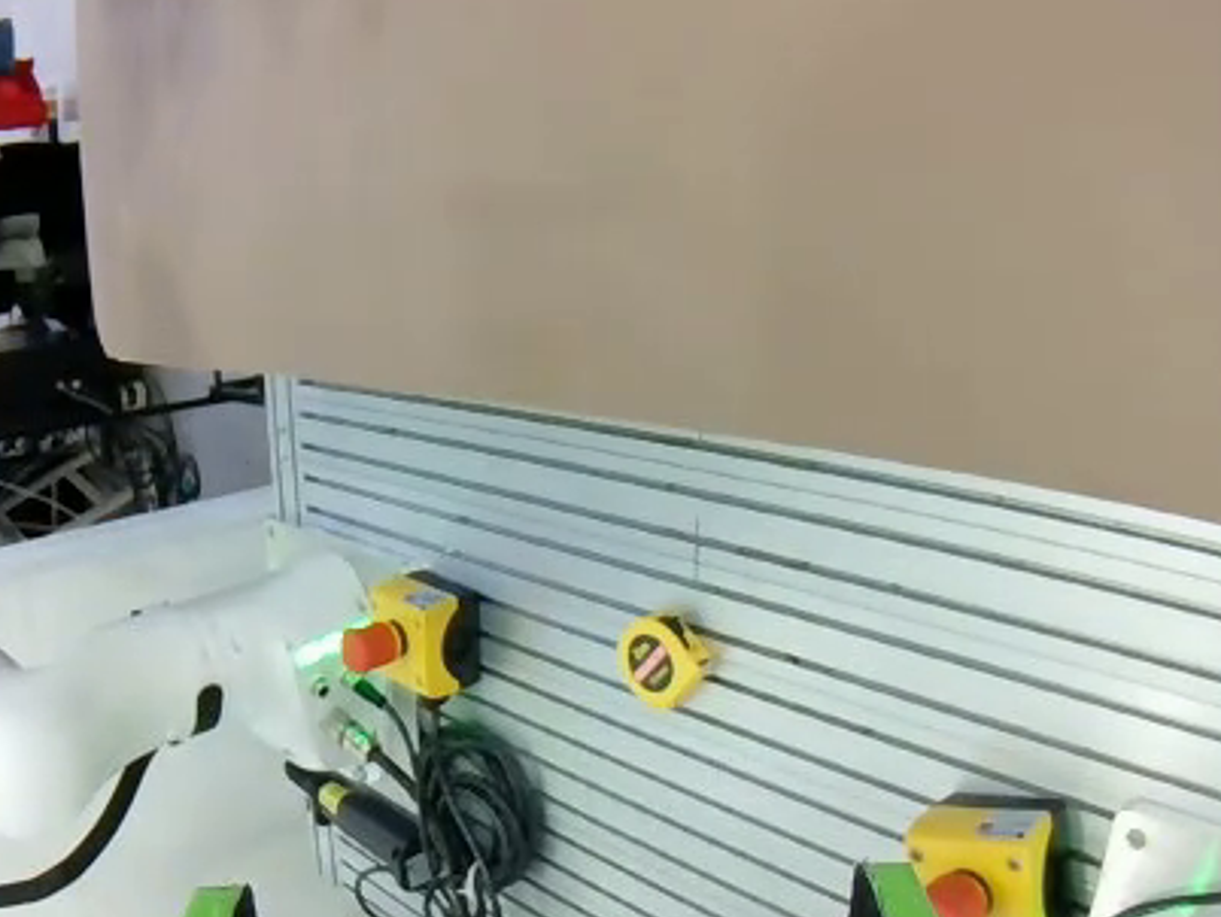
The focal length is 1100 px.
From the image, the width of the tape measure @ x=663, y=654 is estimated at 2.4 in.
The camera's distance to the tape measure @ x=663, y=654 comes out to 27.8 in.
